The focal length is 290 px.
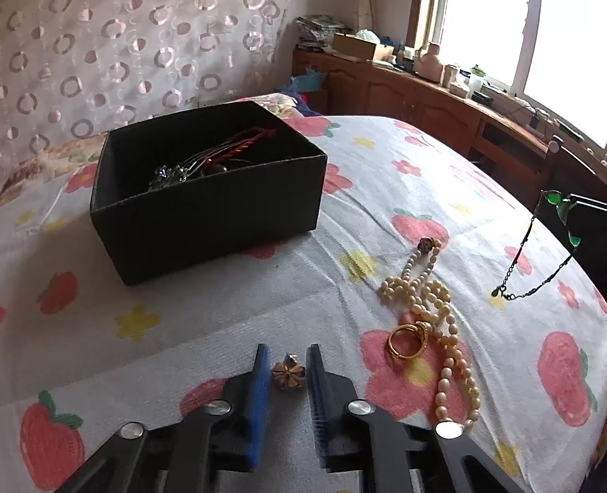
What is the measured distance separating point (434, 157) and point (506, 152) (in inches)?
39.10

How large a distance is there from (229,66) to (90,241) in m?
1.995

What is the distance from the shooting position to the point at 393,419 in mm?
68

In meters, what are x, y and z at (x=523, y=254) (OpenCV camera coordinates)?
(0.207, 0.000, 0.211)

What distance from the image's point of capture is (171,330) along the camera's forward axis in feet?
0.419

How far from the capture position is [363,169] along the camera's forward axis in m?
0.268

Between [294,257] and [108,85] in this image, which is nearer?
[294,257]

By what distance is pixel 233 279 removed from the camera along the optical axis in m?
0.156

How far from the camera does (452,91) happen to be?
1132 mm

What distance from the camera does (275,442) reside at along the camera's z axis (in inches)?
3.78

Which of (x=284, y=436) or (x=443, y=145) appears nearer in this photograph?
(x=284, y=436)

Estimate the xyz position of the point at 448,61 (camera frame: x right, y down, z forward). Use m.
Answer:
(0.836, -1.099, 1.239)

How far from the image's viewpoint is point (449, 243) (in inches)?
7.96

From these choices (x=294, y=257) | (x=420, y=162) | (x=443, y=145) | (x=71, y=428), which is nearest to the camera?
(x=71, y=428)

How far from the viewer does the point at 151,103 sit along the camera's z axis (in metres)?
1.550

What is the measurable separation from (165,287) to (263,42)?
2.130m

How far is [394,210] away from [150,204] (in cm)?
17.8

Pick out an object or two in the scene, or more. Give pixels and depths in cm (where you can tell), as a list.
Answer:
- small gold flower brooch (289,377): 11.4 cm
- pearl necklace (432,318)
- black open box (207,198): 13.3 cm
- wooden sideboard (451,101): 108.1 cm
- gold ring (406,339)
